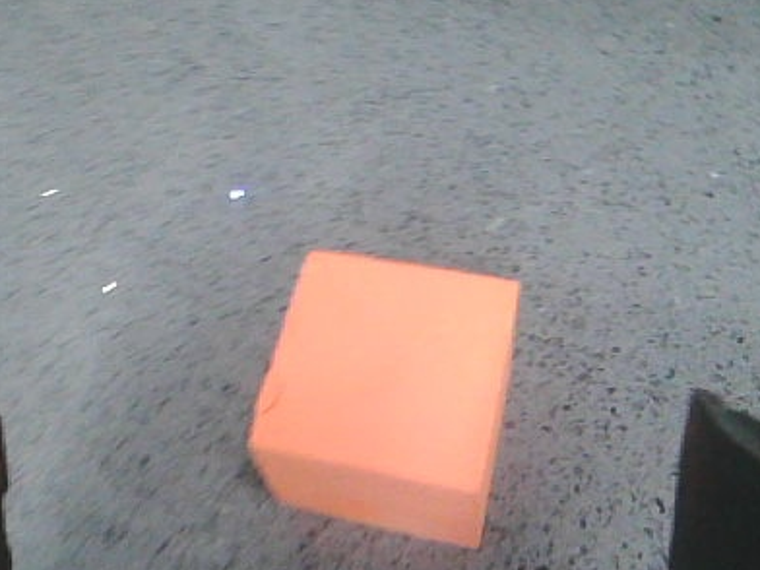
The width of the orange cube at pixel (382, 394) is 0.062 metres.
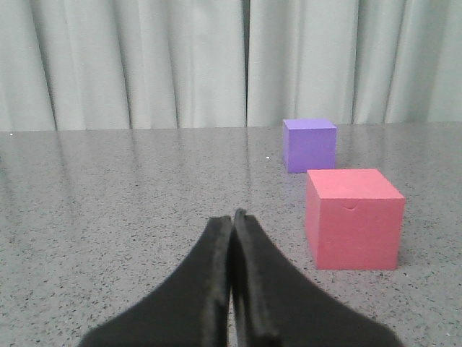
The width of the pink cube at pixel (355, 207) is 0.075 metres.
